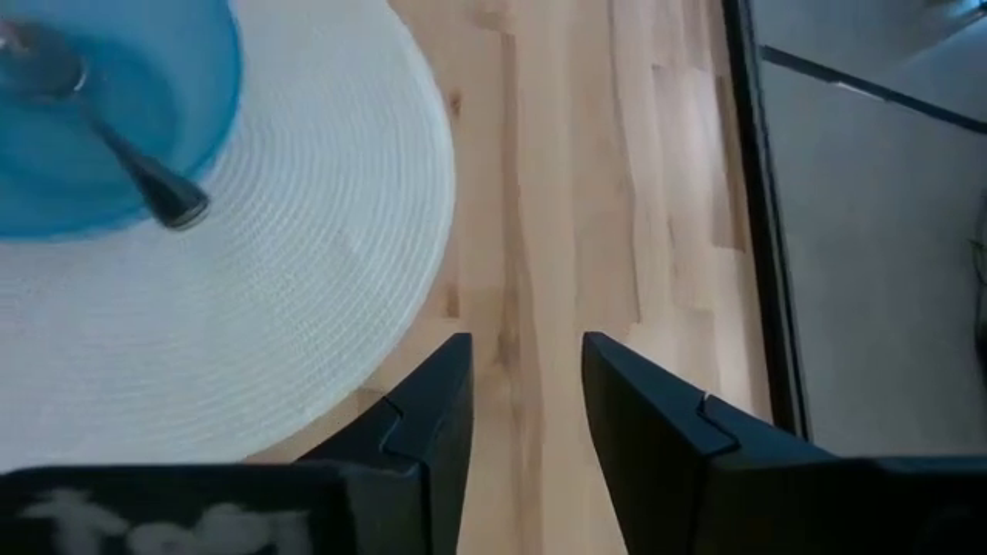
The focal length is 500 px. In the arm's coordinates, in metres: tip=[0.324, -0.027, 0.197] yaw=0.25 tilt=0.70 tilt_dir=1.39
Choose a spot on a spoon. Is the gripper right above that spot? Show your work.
Spoon: pixel (42, 67)
Spot straight below the gripper: (391, 392)
Gap right in the picture: about -0.189 m
Gap up in the picture: about 0.156 m
Picture right, in the arm's axes = (cos(yaw), sin(yaw)) = (cos(0.25), sin(0.25)) = (0.969, 0.247)
Picture up, in the arm's axes = (-sin(yaw), cos(yaw)) = (-0.247, 0.969)
Move = gap right * picture right + gap up * picture up = -0.189 * (0.969, 0.247) + 0.156 * (-0.247, 0.969) = (-0.222, 0.104) m
New position = tip + move = (0.324, -0.027) + (-0.222, 0.104) = (0.102, 0.077) m
Distance to move = sqrt((-0.222)^2 + 0.104^2) = 0.245 m
Lined up (within 0.02 m)? 0.245 >= 0.02, so no
